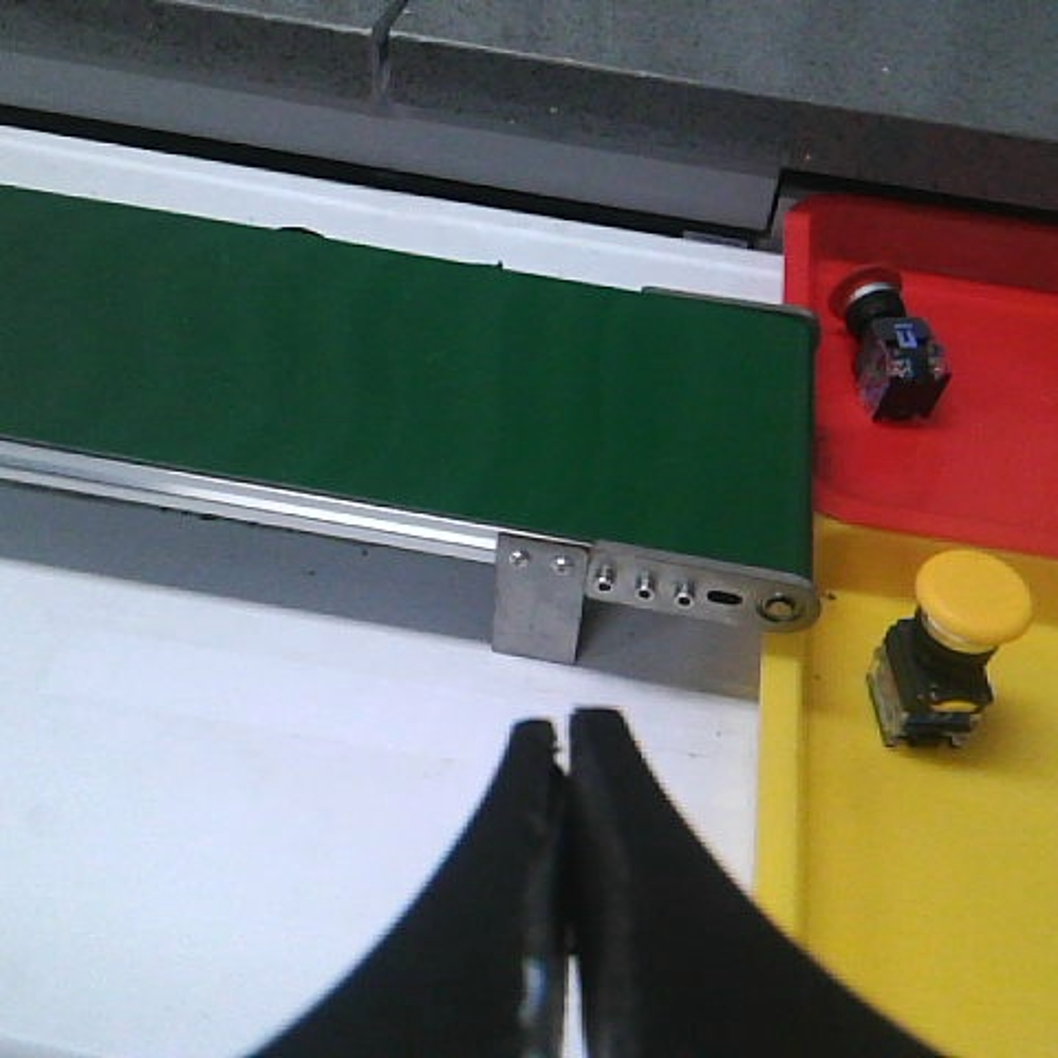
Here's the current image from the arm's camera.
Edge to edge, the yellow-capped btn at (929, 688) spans 3.6 centimeters.
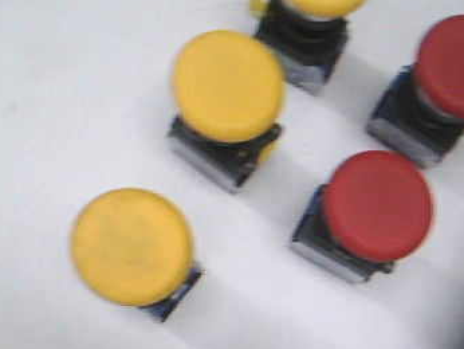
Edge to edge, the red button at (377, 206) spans 3.7 centimeters.
